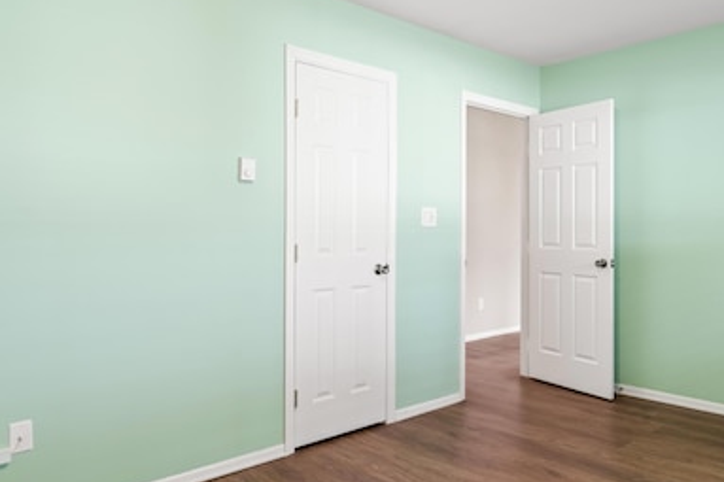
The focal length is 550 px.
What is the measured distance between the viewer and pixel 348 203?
3.26 meters

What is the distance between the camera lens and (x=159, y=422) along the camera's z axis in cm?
266

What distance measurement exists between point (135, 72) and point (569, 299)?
10.1 ft

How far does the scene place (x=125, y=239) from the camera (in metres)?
2.60

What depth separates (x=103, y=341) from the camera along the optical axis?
99.8 inches

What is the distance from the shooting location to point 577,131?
389 centimetres

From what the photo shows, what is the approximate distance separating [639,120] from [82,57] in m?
3.36

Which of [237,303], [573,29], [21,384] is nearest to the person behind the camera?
[21,384]

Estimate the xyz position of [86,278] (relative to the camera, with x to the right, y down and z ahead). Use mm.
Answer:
(-1121, 162, 2507)

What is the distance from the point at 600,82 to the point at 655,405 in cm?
240

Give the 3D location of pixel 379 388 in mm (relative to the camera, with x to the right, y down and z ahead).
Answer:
(123, 911, 3373)

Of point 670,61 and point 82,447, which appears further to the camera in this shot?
point 670,61

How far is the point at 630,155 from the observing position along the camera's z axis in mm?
3761

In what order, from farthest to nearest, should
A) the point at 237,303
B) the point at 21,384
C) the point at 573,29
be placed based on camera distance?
the point at 573,29, the point at 237,303, the point at 21,384

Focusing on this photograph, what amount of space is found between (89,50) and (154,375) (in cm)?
142

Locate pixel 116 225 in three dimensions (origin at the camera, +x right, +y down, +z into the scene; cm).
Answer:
(-103, -6, 258)

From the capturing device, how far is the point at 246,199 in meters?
2.92

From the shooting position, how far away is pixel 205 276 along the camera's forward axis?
2.79 m

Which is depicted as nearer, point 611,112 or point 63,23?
point 63,23

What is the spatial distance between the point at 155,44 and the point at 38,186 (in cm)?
80

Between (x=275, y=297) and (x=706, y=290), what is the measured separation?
2.75 meters

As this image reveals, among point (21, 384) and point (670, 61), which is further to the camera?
point (670, 61)

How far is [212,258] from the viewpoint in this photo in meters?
2.81
